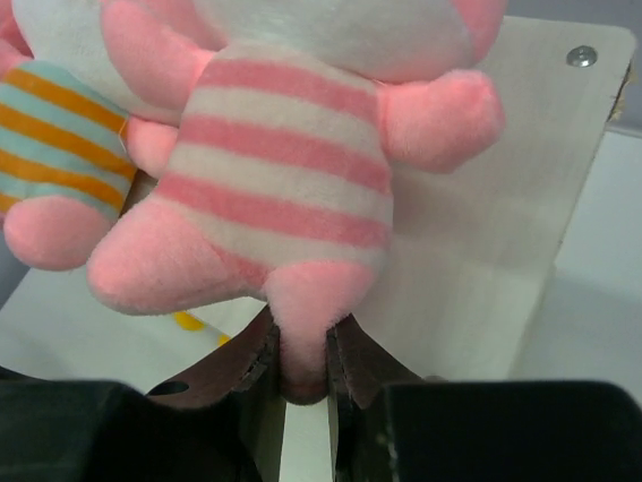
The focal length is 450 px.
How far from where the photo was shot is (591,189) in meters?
0.52

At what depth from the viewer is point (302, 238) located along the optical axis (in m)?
0.12

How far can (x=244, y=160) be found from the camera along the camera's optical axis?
0.376 feet

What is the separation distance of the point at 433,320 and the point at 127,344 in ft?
1.93

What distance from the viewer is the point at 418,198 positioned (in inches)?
7.60

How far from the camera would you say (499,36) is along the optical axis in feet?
0.70

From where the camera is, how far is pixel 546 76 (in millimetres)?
196

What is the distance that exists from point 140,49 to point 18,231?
9.6 cm

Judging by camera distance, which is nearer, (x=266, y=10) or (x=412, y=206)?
(x=266, y=10)

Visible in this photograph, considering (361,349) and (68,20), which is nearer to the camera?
(361,349)

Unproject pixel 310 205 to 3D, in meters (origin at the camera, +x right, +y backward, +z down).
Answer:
(-0.003, -0.114, -0.009)

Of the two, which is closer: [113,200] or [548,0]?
[113,200]

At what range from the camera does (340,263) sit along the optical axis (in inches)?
4.50

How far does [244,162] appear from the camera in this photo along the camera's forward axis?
11.5cm

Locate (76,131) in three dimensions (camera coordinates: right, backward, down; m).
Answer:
(-0.108, -0.197, -0.048)

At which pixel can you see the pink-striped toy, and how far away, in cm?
[289, 184], 11.4 cm

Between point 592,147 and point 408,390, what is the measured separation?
0.18m

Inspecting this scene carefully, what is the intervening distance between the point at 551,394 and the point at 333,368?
55mm
